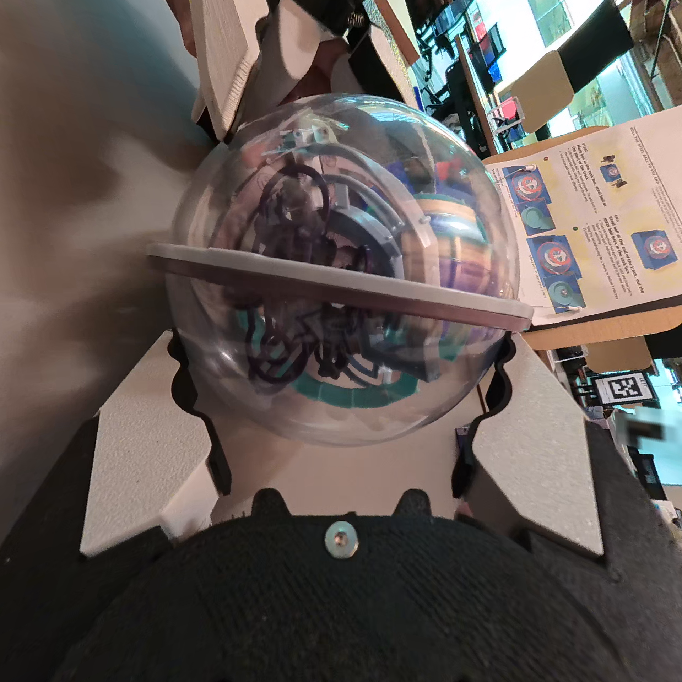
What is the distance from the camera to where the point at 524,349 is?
0.105 metres

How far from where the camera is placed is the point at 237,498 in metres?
0.163

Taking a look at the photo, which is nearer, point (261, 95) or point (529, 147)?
point (261, 95)

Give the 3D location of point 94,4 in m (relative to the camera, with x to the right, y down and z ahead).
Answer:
(-0.148, -0.202, 0.171)

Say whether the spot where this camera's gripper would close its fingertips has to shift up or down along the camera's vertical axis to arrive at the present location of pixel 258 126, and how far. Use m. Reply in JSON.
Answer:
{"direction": "up", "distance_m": 0.064}

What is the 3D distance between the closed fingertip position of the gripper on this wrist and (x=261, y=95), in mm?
134

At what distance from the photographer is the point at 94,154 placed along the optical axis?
0.499ft

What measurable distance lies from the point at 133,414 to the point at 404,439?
10.83 inches

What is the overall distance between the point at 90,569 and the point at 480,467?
7.8 cm

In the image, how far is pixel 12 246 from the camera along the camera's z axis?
0.120 m

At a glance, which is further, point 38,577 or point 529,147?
point 529,147

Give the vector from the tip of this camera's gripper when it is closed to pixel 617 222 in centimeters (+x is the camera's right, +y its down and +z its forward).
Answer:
(41.4, -16.4, 27.7)

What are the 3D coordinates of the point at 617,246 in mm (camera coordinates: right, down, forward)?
(410, -140, 424)

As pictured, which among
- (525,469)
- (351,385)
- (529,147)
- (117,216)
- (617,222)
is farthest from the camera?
(529,147)

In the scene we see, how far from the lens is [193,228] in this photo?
0.328 ft

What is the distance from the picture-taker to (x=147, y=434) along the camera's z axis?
7.2 cm

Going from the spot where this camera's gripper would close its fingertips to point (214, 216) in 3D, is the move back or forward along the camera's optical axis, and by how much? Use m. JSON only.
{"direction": "back", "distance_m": 0.054}

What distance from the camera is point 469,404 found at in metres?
0.476

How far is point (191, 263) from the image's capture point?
7.8cm

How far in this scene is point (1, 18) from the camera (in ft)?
0.448

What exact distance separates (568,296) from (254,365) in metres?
0.504

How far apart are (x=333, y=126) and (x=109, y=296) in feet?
0.429

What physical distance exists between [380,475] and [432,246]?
0.756 feet

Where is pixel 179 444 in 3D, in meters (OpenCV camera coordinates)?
(-0.039, 0.025, 0.070)

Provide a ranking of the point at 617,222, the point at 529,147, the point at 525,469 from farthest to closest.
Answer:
the point at 529,147 > the point at 617,222 > the point at 525,469

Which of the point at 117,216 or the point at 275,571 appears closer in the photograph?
the point at 275,571
